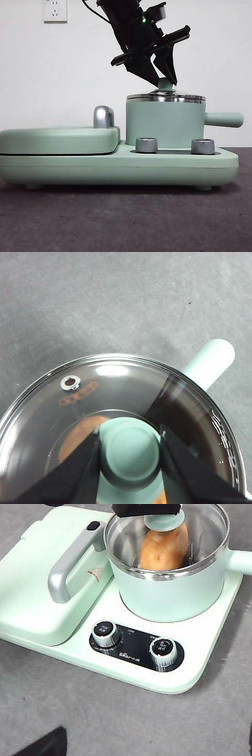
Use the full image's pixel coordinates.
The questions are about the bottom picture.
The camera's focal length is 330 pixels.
Prompt: What left-right and up-down translation of the end effector aligns it with the potato located at 164,546, leaving depth alone? Give it in cm. No need to be exact.
Response: right 1 centimeter, then up 5 centimeters

Prompt: how far do I still have to push forward to be even with the potato located at 164,546
Give it in cm. No need to be exact.
Response: 34 centimeters

